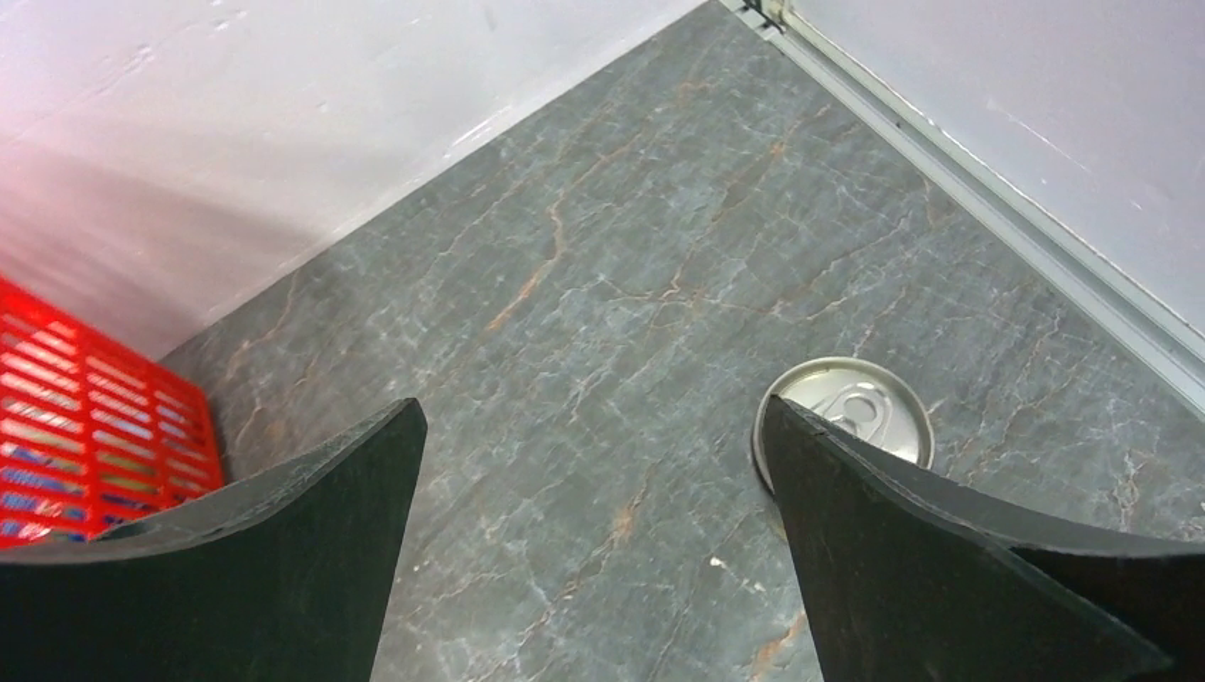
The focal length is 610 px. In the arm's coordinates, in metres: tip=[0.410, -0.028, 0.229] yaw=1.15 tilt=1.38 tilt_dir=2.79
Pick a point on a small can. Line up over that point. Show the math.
Small can: pixel (843, 387)
Where the gripper would land: (722, 549)
Error right in the image ≈ 0.063 m
Error up in the image ≈ 0.025 m
Image right, in the arm's axes = (cos(yaw), sin(yaw)) = (cos(1.15), sin(1.15)) = (0.408, 0.913)
Image up, in the arm's axes = (-sin(yaw), cos(yaw)) = (-0.913, 0.408)
Move = error right · image right + error up · image up = 0.063 · (0.408, 0.913) + 0.025 · (-0.913, 0.408) = (0.003, 0.068) m
Goal = tip + move = (0.410, -0.028) + (0.003, 0.068) = (0.413, 0.040) m
Length of the move = √(0.003² + 0.068²) = 0.068 m
Lined up before moving (within 0.02 m)? 0.068 ≥ 0.02, so no
